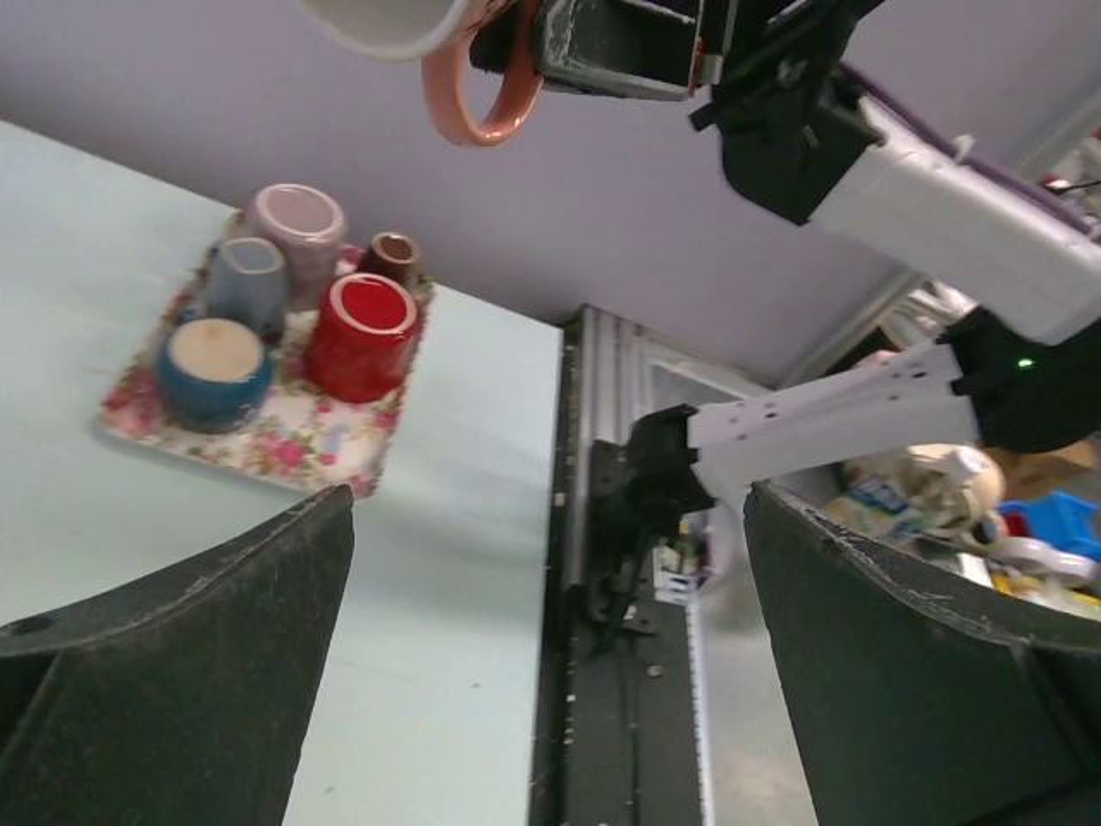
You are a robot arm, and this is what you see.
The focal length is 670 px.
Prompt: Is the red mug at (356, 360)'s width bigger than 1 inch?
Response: Yes.

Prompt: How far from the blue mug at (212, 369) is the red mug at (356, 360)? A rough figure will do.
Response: 4 inches.

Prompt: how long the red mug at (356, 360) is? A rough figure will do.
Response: 5 inches.

